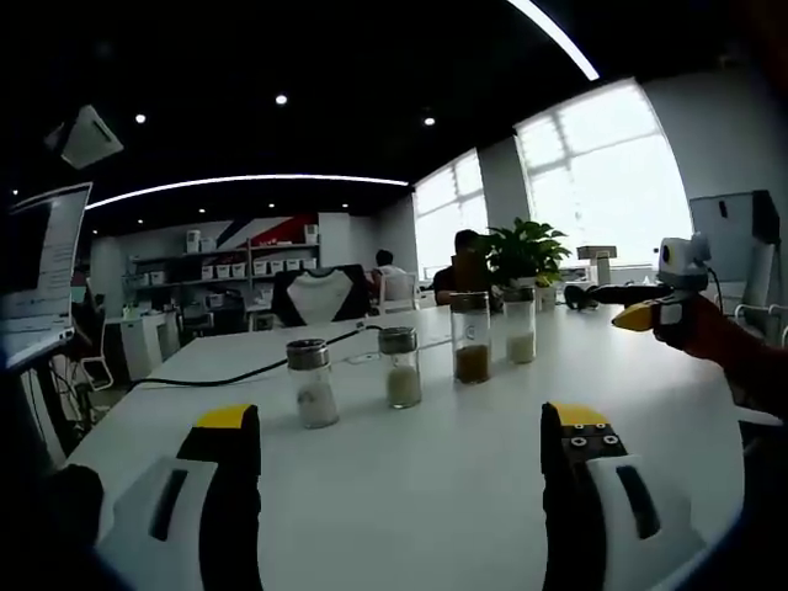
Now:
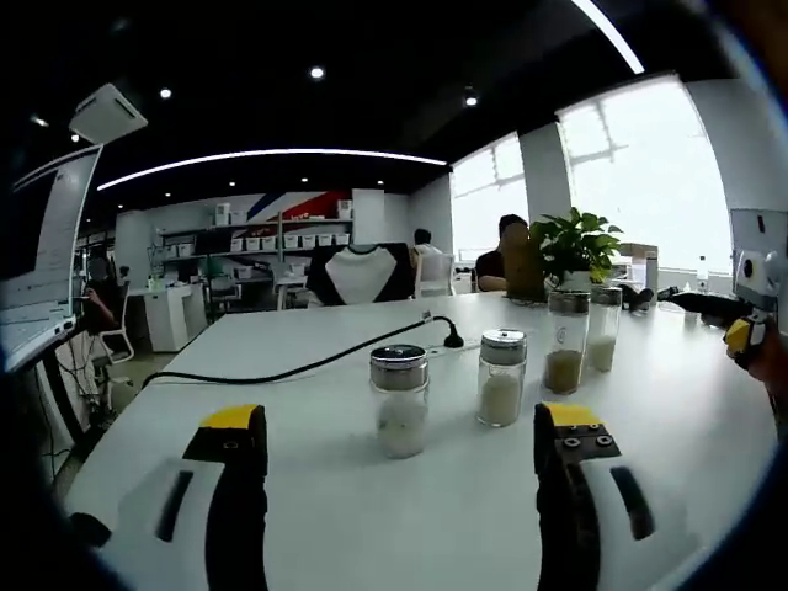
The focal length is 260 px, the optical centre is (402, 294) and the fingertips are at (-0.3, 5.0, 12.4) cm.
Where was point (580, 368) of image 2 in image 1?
[488, 360]
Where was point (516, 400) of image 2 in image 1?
[415, 385]
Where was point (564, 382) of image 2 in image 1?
[470, 372]
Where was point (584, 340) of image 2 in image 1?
[494, 335]
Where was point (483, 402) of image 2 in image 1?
[388, 388]
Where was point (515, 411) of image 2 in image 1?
[415, 394]
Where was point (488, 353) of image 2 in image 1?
[384, 346]
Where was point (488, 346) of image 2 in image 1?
[383, 339]
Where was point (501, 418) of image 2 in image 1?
[405, 400]
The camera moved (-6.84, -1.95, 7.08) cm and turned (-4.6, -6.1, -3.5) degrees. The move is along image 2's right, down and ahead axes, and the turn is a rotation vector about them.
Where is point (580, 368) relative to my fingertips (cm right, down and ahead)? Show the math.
In image 1: (488, 360)
Lens distortion: too large to triangulate
Estimated depth ≈ 25.2 cm
Right of the camera ≈ 21.7 cm
Down from the camera ≈ 9.0 cm
Offset = (right, down, depth) − fingertips = (21.7, 9.0, 25.2) − (-0.3, 5.0, 12.4) = (22.0, 4.0, 12.8) cm
Would the fingertips close on that exact spot? no
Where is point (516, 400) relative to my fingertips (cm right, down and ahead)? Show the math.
In image 1: (415, 385)
Lens distortion: too large to triangulate
Estimated depth ≈ 21.6 cm
Right of the camera ≈ 10.9 cm
Down from the camera ≈ 10.1 cm
Offset = (right, down, depth) − fingertips = (10.9, 10.1, 21.6) − (-0.3, 5.0, 12.4) = (11.2, 5.1, 9.2) cm
Would the fingertips close on that exact spot? no
